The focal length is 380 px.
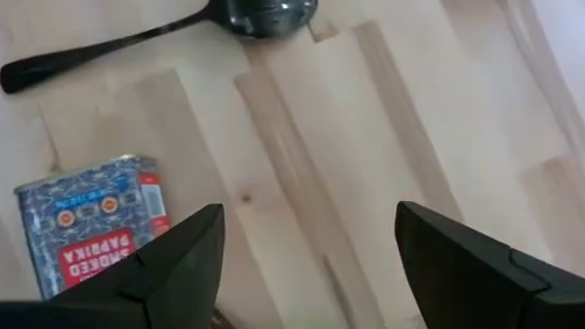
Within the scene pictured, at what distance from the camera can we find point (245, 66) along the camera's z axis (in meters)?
0.242

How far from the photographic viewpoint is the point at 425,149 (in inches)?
9.69

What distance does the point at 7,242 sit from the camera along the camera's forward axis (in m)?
0.230

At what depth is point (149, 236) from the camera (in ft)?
0.620

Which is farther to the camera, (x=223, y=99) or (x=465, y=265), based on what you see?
(x=223, y=99)

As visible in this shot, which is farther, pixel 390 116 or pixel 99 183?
pixel 390 116

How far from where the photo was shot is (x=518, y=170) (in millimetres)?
249

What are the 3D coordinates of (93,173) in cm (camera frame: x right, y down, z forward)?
(-10.1, 0.5, 18.8)

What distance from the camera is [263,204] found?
24.0cm

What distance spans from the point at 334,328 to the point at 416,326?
0.053 meters

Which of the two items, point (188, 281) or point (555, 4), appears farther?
point (555, 4)

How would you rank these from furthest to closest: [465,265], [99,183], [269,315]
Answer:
[269,315] → [99,183] → [465,265]

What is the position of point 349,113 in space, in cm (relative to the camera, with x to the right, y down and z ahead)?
(3.6, -3.3, 24.4)

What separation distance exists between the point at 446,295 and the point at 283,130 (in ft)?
0.562

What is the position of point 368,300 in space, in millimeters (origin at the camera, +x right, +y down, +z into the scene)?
(47, 86, 241)

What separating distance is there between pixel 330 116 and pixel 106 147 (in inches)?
5.65

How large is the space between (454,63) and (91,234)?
0.239 meters

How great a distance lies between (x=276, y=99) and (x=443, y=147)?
11.2 cm

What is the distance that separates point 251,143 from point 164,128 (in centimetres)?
5.6

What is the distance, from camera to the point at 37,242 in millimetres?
185

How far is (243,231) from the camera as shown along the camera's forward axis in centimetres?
23.8

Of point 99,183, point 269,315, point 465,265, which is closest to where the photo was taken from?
point 465,265

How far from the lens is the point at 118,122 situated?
236mm
